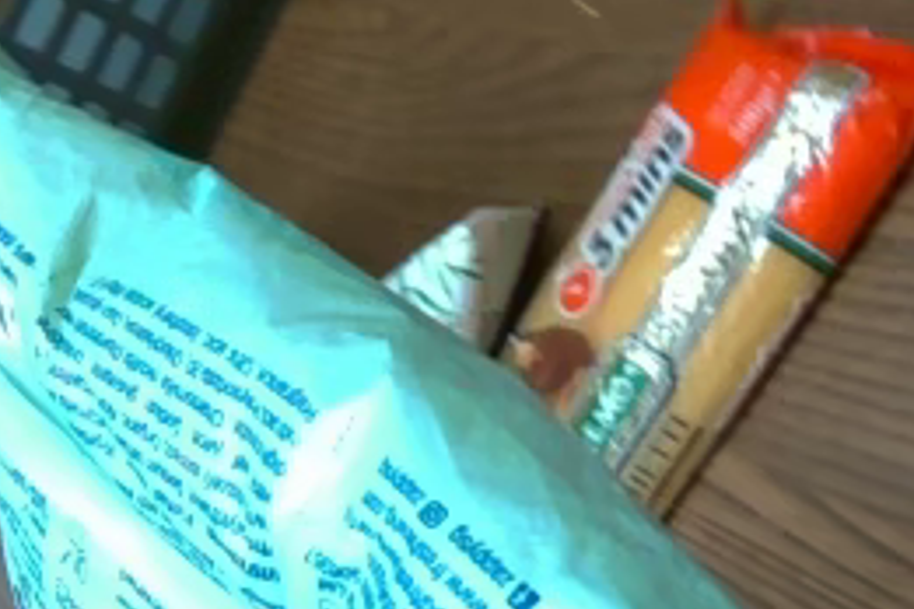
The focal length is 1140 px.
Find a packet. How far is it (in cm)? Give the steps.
Location: (779, 134)
Edges: (624, 161), (814, 293)
Size in the image = √((814 - 624)² + (293 - 161)²) = 231 px
Real size ≈ 7.6 cm
Depth = focal length × real size / size in the image = 1140 × 7.6 / 231 = 37.5 cm
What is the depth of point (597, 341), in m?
0.369
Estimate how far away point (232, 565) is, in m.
0.103
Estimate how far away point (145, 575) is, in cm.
11.3
